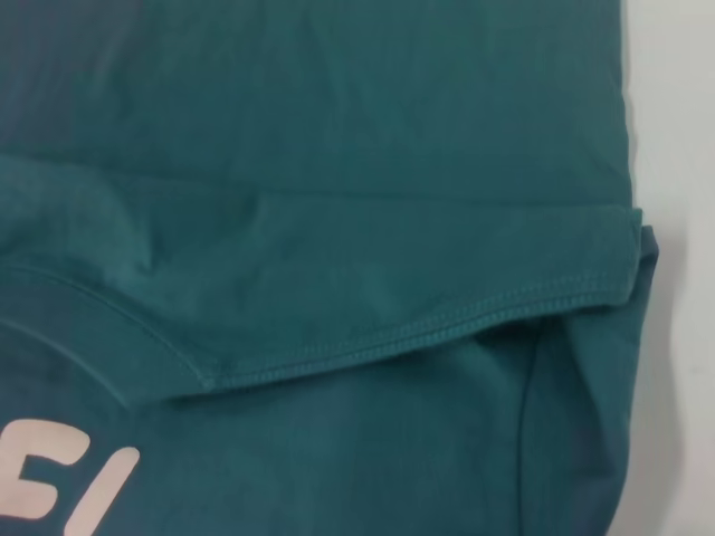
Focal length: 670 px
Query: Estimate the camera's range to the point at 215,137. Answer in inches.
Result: ~12.0 inches
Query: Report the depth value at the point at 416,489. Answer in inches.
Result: ~8.9 inches
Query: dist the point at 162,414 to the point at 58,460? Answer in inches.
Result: ~1.6 inches
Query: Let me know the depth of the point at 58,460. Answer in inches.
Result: ~9.8 inches
